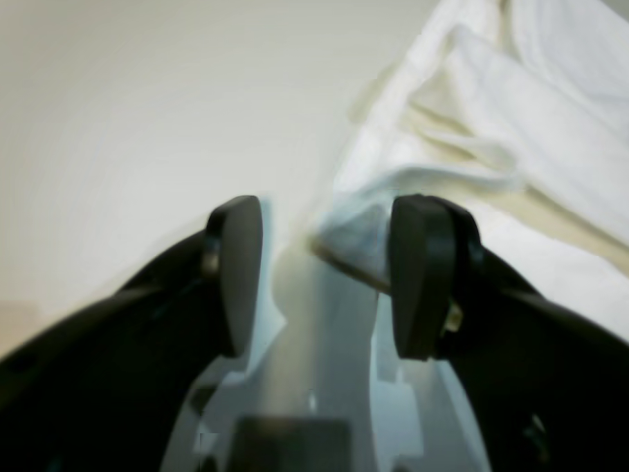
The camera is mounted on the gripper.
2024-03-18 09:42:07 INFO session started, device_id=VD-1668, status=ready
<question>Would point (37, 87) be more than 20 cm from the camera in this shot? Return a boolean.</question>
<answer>False</answer>
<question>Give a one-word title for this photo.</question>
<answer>Fabric</answer>
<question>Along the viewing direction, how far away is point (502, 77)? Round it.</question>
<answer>14 cm</answer>
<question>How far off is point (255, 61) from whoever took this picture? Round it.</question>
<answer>13 cm</answer>
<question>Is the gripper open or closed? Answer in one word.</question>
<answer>Open</answer>
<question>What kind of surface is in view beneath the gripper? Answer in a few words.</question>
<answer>A plain, pale surface</answer>
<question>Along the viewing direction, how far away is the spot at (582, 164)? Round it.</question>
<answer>14 cm</answer>
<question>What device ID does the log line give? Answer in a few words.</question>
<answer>VD-1668</answer>
